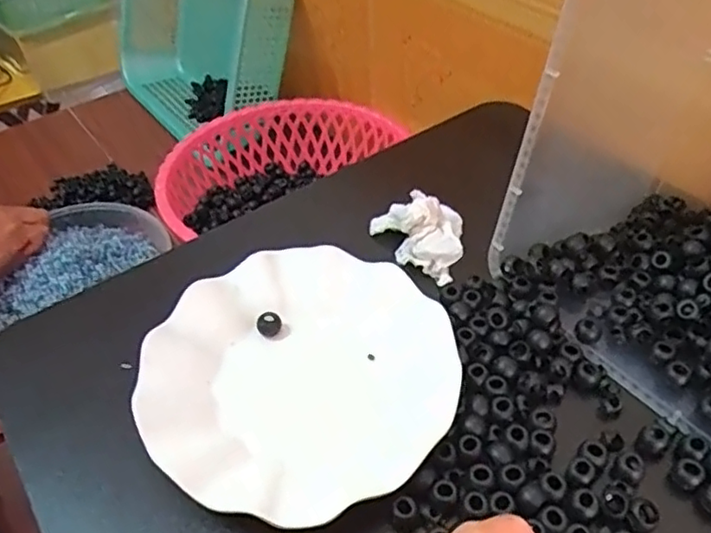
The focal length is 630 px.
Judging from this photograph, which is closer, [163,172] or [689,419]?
[689,419]

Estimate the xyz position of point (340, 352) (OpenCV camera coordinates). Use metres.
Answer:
(-0.010, 0.055, 0.401)

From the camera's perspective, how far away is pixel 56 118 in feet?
3.767

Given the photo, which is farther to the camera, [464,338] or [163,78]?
[163,78]

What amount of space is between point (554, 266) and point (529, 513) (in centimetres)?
15.9

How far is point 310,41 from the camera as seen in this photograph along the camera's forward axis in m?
0.858

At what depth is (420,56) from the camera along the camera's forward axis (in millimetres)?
699

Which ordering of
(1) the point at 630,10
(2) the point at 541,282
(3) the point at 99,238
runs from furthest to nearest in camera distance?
(3) the point at 99,238 > (2) the point at 541,282 > (1) the point at 630,10

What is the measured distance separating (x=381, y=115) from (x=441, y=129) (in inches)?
9.39

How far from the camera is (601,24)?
13.36 inches

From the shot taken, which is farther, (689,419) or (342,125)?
(342,125)

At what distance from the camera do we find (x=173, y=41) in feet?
3.447

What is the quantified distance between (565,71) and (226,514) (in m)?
0.290

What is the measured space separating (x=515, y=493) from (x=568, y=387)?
0.081 metres

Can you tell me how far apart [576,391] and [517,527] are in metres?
0.139

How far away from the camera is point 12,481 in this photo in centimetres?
124.7

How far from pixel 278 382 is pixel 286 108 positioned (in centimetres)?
52.4

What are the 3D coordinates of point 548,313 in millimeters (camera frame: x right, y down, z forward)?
(117, 29, 381)

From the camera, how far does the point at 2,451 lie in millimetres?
1255

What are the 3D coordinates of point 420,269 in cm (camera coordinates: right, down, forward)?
(4.6, 0.2, 44.6)

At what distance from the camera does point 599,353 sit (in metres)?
0.382

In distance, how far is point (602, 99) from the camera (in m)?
0.377

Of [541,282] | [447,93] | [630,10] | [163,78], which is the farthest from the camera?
[163,78]
